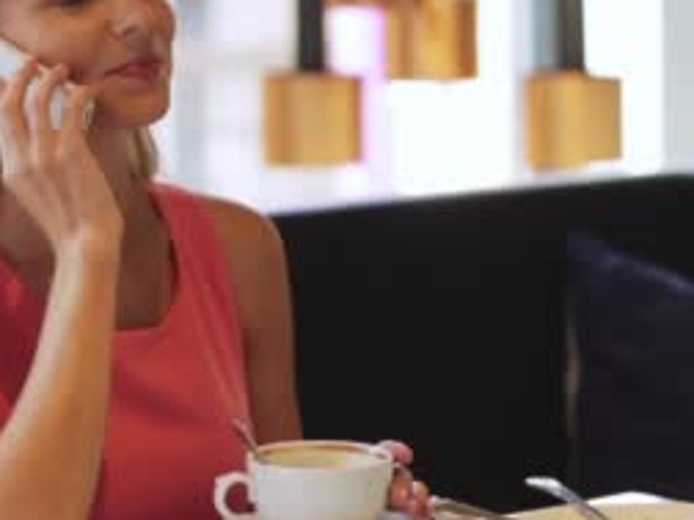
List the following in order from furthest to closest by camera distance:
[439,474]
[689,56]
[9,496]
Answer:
[689,56]
[439,474]
[9,496]

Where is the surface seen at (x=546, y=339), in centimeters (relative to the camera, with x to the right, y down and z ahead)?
(25, 10, 359)

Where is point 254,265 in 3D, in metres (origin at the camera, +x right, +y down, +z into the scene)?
(-0.09, 0.01, 2.65)

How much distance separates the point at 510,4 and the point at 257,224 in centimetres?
411

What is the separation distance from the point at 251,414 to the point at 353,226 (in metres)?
0.72

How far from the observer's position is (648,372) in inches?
139

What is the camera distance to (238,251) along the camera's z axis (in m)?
2.64

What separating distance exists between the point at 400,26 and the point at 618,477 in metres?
0.63

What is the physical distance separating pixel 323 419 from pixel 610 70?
121 inches

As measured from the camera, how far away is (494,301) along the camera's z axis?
11.5 feet

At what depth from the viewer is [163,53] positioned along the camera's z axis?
2377mm

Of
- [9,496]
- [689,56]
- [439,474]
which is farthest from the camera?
[689,56]

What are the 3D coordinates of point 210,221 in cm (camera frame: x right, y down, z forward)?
(-12, -4, 263)

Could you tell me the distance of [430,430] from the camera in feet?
11.3

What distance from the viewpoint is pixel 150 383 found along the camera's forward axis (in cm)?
242

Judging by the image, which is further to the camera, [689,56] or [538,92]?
[689,56]

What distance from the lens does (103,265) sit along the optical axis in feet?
7.46

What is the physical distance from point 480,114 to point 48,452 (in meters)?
4.77

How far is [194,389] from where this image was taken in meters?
2.43

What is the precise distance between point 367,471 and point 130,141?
546 mm

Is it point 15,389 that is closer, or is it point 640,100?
point 15,389

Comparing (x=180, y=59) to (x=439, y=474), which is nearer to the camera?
(x=439, y=474)

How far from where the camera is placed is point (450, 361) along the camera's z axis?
11.4ft
